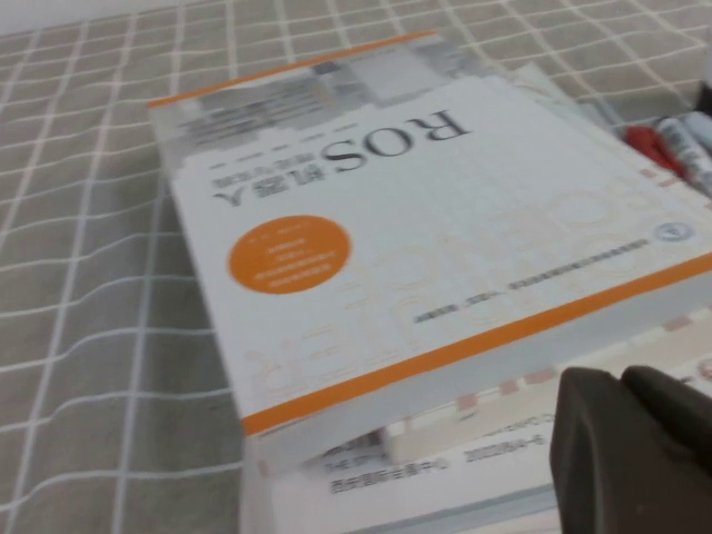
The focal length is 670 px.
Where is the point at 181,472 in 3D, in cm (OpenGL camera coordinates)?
(-7.0, -7.8, -27.0)

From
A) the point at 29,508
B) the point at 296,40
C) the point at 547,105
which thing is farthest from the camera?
the point at 296,40

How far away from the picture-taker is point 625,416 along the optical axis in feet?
0.304

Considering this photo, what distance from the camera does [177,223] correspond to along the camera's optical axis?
1.335 feet

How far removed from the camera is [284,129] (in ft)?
1.221

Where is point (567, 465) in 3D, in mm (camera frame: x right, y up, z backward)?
(34, -31, -111)

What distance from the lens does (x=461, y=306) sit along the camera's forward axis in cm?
24.7

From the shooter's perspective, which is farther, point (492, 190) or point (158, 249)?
point (158, 249)

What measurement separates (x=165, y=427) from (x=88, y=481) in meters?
0.035

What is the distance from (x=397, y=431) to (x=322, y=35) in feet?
1.601

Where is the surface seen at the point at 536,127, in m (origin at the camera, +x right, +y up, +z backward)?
(0.088, 0.073, -0.336)

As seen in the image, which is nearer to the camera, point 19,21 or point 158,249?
point 158,249

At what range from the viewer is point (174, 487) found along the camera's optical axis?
265mm

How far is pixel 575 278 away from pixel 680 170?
0.548 feet

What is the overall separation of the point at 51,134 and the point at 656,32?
48.4cm

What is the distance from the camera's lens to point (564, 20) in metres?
0.583

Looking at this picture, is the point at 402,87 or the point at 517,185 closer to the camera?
the point at 517,185

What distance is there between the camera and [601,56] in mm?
520

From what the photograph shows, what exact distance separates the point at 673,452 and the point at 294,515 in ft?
0.563

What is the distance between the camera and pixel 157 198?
0.434 m

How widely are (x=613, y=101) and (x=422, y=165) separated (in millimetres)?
210

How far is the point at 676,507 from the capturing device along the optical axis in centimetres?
6.9

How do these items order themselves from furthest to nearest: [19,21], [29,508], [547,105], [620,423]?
1. [19,21]
2. [547,105]
3. [29,508]
4. [620,423]
